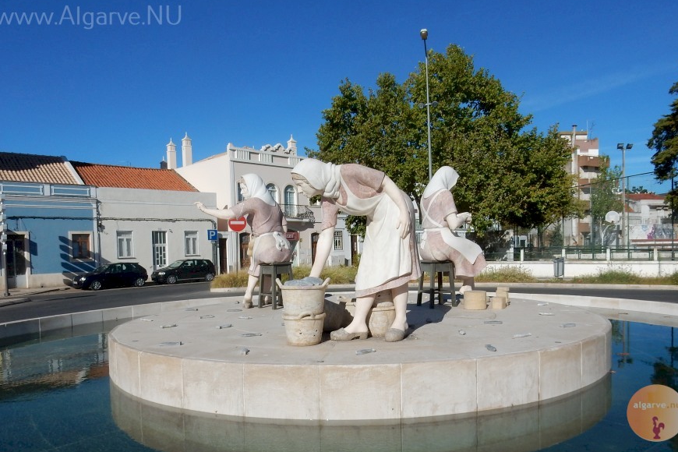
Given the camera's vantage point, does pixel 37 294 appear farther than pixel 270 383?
Yes

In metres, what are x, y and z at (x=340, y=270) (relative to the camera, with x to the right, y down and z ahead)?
(0.07, 1.64, 18.41)

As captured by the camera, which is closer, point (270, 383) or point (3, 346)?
point (270, 383)

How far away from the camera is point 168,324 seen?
6706mm

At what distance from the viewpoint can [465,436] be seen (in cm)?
366

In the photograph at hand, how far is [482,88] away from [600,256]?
960 centimetres

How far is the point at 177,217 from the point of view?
2930 centimetres

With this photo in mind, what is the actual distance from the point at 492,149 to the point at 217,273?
667 inches

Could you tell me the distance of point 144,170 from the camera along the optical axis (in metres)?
31.7

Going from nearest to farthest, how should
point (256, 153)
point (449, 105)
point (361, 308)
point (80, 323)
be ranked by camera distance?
point (361, 308) → point (80, 323) → point (449, 105) → point (256, 153)

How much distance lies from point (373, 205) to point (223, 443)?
2.63 m

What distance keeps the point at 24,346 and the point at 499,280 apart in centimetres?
1473

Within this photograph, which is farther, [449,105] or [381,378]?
[449,105]

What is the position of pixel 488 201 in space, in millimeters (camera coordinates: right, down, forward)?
(6630, -1092, 22270)

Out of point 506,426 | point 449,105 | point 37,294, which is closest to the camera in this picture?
point 506,426

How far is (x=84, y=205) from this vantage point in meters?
25.6

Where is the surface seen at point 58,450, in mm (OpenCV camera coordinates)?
(-2012, 1605, 3597)

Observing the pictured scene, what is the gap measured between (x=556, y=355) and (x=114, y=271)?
2251 centimetres

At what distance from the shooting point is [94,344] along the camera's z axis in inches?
301

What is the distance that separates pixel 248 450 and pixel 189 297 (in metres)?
12.0

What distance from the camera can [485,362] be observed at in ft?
13.1

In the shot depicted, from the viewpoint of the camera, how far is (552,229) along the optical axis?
129 ft

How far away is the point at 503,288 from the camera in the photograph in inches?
339
